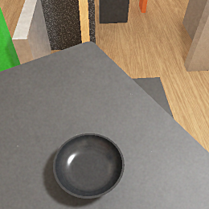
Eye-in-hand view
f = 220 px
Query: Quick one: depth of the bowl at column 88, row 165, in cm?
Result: 32.5 centimeters.
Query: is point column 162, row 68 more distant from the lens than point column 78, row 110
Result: Yes.
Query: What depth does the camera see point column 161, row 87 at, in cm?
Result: 45.1 centimeters.
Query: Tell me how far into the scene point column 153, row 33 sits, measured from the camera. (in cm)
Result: 228.8 centimeters.
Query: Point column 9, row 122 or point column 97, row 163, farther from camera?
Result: Point column 9, row 122.
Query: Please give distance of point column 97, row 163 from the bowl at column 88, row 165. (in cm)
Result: 1.3 centimeters.
